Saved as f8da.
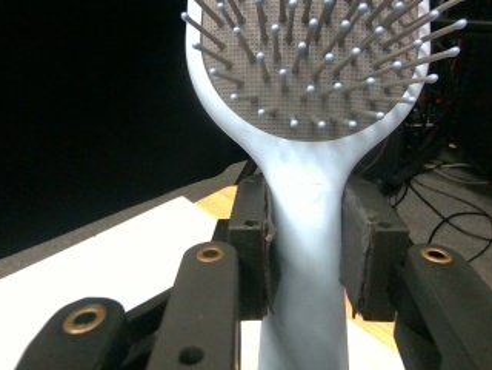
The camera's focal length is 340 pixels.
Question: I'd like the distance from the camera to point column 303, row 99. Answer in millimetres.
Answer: roughly 82 millimetres

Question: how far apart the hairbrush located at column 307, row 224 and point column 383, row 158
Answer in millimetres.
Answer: roughly 1498 millimetres

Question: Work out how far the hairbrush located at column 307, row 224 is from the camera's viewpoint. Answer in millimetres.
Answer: roughly 89 millimetres

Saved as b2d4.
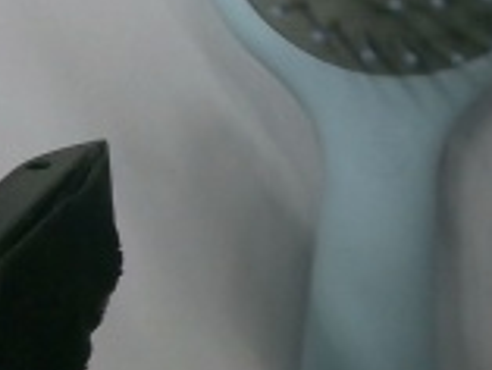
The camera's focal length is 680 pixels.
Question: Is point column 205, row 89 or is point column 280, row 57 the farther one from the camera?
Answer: point column 205, row 89

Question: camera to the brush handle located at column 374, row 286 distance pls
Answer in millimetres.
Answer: roughly 116 millimetres

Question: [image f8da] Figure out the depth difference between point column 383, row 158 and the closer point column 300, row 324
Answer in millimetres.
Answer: roughly 1361 millimetres

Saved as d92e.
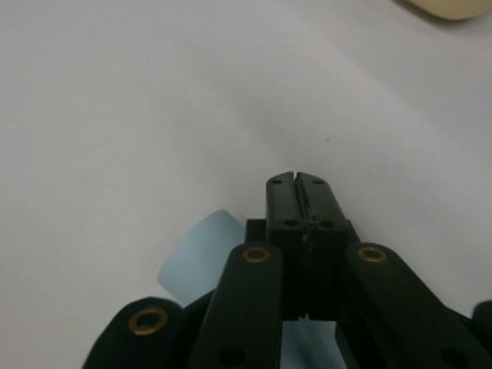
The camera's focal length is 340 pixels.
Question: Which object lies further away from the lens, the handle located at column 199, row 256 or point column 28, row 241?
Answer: point column 28, row 241

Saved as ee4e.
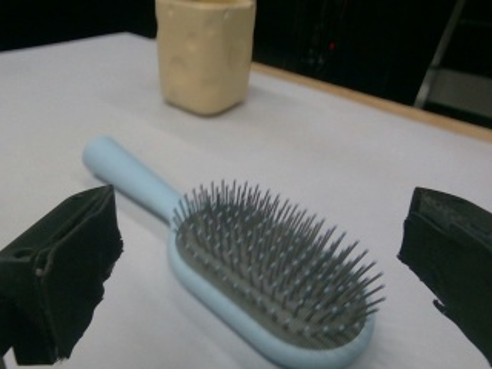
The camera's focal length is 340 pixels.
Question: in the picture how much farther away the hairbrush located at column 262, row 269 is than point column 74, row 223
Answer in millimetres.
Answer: roughly 89 millimetres

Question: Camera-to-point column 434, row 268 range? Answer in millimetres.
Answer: roughly 80 millimetres

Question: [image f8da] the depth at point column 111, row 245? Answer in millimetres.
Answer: roughly 408 millimetres

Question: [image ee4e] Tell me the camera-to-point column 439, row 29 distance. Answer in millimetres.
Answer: roughly 1482 millimetres

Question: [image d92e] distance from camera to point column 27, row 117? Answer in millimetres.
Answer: roughly 148 millimetres

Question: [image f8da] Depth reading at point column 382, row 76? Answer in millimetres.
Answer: roughly 82 millimetres

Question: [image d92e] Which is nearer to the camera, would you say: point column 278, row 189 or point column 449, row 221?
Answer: point column 278, row 189

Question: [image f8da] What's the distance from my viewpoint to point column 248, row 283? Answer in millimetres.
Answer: roughly 77 millimetres

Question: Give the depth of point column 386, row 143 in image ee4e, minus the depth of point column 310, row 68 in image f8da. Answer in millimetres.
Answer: 273 millimetres

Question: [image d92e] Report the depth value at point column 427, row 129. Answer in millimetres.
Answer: roughly 143 millimetres

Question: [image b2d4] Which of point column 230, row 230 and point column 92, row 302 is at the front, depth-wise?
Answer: point column 92, row 302

